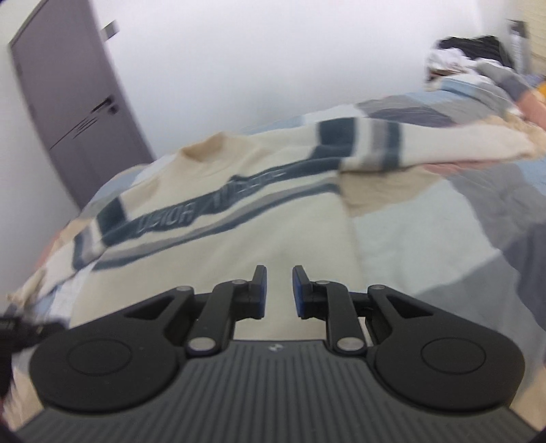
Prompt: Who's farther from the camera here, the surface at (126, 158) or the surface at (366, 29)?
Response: The surface at (126, 158).

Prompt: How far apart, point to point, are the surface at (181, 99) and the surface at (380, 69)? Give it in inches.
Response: 41.4 inches.

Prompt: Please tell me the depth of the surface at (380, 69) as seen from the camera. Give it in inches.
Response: 42.2 inches.

